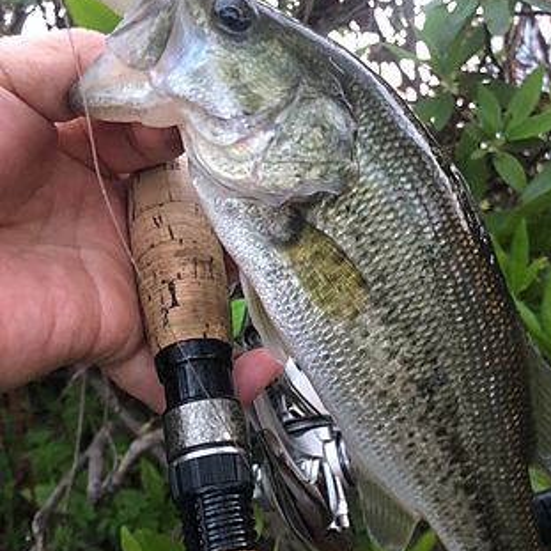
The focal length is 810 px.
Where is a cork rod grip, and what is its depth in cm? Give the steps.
Pixel: (176, 259)
Edge pixels: (156, 167), (192, 337)
Apparent size = √((192 - 156)² + (337 - 167)²) = 174 px
Real size ≈ 5.1 cm
Depth = focal length × real size / apparent size = 810 × 5.1 / 174 = 23.7 cm
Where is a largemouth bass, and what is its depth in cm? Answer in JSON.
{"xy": [378, 312], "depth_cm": 22.2}
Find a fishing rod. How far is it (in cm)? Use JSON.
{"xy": [225, 486], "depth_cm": 20.2}
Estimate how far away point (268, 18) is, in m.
0.222
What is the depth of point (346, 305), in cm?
22.2
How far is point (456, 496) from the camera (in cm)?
23.7
